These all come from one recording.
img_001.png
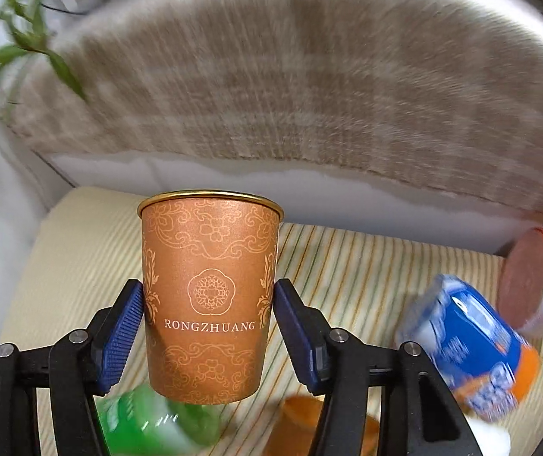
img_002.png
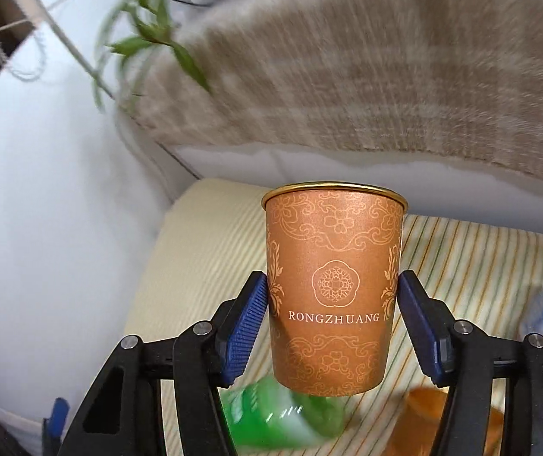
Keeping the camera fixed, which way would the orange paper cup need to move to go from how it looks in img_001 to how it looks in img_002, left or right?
Right.

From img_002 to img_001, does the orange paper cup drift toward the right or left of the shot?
Left.

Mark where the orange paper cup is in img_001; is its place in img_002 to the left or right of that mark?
Right.

